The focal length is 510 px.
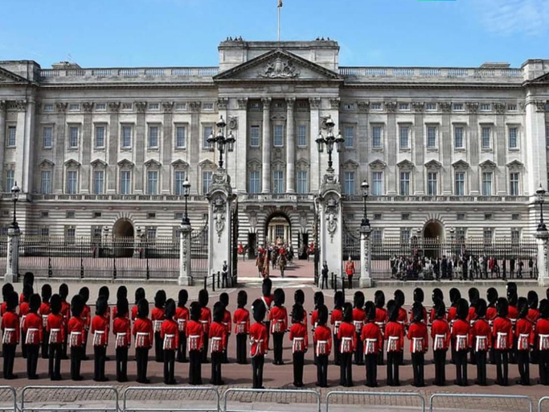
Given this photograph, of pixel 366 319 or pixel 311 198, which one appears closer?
pixel 366 319

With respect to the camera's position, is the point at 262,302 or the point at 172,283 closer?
the point at 262,302

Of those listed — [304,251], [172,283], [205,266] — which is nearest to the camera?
[172,283]

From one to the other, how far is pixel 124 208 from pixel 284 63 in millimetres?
21586

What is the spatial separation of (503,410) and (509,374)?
2779mm

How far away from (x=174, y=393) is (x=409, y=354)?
5.81 meters

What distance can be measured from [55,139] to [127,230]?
11.8 m

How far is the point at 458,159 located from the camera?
51.6 meters

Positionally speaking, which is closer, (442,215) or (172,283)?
(172,283)

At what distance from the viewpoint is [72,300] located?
406 inches

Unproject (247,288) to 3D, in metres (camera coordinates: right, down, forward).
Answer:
(-1.27, 3.96, 24.76)

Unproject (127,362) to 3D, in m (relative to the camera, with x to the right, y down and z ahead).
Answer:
(-3.11, 3.30, 10.90)

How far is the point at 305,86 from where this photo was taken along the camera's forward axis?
167 feet

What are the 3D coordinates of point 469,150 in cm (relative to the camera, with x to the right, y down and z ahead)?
(1963, -564, 5177)

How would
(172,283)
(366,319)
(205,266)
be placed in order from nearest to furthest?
(366,319)
(172,283)
(205,266)

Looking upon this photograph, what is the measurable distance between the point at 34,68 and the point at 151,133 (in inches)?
541

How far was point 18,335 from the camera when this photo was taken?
1011 cm

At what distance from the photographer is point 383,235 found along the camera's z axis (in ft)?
167

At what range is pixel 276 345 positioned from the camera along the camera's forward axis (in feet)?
36.3

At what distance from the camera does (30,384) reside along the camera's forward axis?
9.48 metres

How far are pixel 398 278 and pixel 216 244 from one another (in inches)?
372

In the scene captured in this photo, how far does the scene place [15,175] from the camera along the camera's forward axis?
2035 inches

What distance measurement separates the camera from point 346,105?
171 ft
